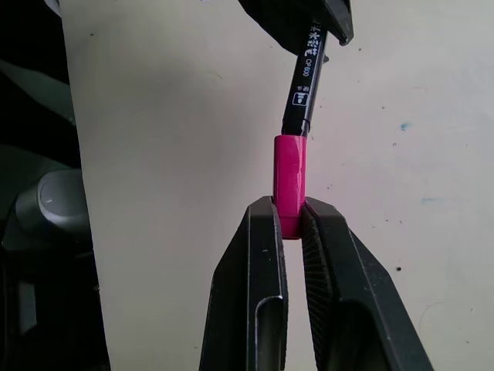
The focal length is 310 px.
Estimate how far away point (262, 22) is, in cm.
12.8
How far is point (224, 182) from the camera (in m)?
0.171
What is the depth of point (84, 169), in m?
0.199
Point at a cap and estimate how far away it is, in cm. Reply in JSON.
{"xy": [289, 182], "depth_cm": 9.8}
